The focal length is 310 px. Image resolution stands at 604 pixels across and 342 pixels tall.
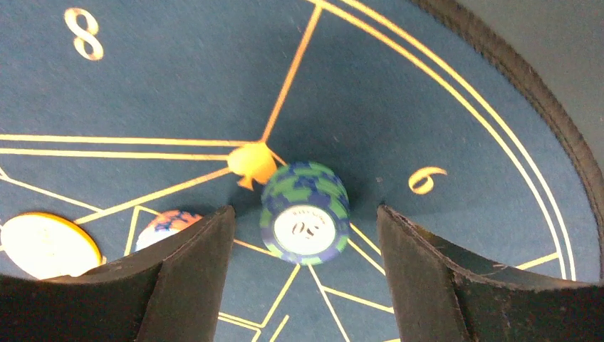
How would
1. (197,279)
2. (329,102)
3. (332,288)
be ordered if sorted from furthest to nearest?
(332,288)
(329,102)
(197,279)

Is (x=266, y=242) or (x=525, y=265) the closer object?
(x=266, y=242)

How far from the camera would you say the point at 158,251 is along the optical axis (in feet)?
0.292

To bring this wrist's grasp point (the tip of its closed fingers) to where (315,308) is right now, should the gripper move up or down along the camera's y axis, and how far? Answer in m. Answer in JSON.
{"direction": "down", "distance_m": 0.053}

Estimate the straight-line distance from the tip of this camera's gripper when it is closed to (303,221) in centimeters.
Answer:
2.0

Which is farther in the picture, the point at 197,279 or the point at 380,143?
the point at 380,143

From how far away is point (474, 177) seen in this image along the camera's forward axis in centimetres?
13.8

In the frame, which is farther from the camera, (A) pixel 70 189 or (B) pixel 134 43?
(A) pixel 70 189

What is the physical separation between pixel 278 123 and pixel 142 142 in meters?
0.060

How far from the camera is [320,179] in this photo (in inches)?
5.09

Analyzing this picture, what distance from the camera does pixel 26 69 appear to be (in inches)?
4.64

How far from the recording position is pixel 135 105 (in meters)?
0.124

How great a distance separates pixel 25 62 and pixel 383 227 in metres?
0.159

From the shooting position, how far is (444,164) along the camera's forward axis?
0.442ft

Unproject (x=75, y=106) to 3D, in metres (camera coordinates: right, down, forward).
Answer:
(-0.095, -0.028, 0.125)

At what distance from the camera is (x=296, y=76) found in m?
0.117

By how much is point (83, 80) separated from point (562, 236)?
22.8 cm

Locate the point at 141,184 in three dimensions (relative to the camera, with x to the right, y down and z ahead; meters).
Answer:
(-0.078, 0.004, 0.143)

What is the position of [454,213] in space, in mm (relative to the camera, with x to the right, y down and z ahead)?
(70, 18, 148)

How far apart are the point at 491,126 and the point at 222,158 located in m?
0.114

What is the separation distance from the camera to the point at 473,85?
0.118 metres

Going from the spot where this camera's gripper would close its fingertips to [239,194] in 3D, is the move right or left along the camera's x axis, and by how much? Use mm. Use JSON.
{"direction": "left", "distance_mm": 30}

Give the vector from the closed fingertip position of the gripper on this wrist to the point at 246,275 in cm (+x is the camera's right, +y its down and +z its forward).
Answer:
(-3.2, 2.9, 2.3)

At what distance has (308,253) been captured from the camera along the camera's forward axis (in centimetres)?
13.9

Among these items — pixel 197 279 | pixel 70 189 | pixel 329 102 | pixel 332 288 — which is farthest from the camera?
pixel 332 288

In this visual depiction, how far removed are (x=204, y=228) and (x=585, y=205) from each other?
171mm

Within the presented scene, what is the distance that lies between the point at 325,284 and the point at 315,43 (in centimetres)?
12.5
